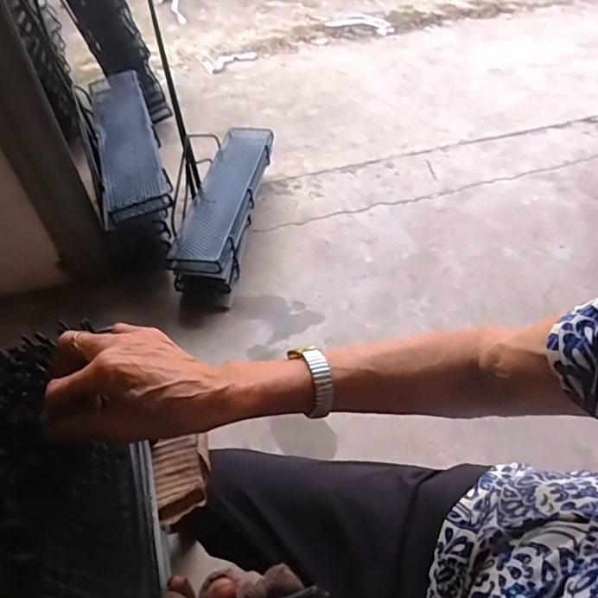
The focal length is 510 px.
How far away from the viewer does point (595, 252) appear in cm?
148.3

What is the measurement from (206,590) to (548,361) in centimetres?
25.5

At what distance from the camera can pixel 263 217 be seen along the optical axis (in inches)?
63.31

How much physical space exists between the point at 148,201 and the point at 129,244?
14.4cm

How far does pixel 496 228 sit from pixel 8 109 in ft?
4.29

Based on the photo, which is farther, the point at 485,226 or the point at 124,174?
the point at 485,226

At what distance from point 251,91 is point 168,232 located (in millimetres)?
1241

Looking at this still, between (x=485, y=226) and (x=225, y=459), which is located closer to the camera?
(x=225, y=459)

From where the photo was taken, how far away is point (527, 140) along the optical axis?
1.83m

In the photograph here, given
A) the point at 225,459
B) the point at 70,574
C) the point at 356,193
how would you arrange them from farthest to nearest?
the point at 356,193 → the point at 225,459 → the point at 70,574

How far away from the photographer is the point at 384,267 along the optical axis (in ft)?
4.83

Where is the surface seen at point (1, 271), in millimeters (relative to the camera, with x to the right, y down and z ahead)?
(-773, -71, 1314)

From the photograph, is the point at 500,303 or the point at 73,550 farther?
the point at 500,303

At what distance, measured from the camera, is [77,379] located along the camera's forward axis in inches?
13.54

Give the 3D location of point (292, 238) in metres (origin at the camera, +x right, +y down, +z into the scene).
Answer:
(-0.020, -0.183, 1.543)

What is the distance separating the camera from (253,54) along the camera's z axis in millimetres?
2636

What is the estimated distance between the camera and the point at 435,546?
1.527 ft

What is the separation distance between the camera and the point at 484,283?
142.6cm

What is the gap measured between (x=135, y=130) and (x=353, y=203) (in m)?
0.71

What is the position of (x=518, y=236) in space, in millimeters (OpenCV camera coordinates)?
(666, -190, 1538)

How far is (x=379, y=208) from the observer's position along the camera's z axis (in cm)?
161.7

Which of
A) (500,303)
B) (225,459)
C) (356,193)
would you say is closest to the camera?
(225,459)

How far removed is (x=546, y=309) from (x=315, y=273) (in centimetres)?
65.5
